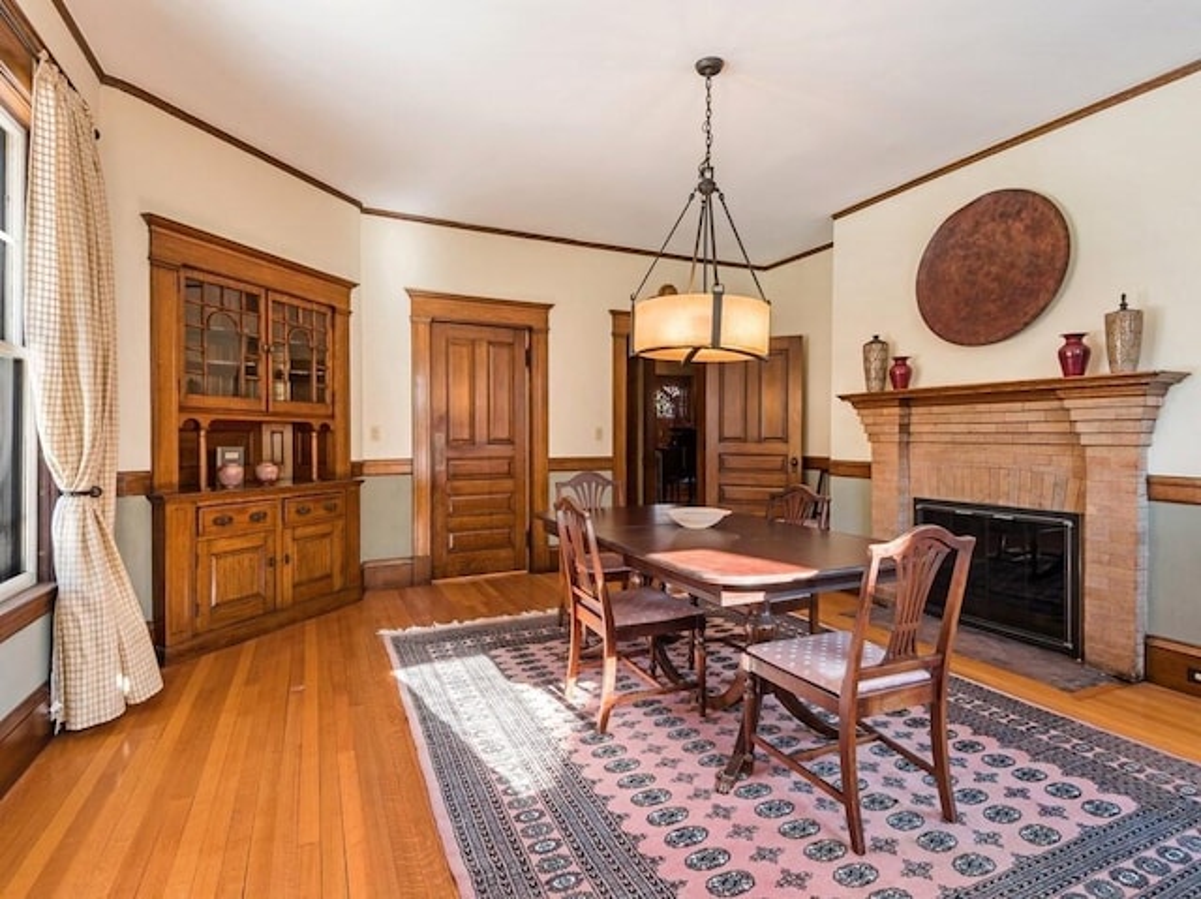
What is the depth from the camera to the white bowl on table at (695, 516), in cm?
309.4
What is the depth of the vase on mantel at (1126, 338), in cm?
307.2
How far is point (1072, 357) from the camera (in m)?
3.264
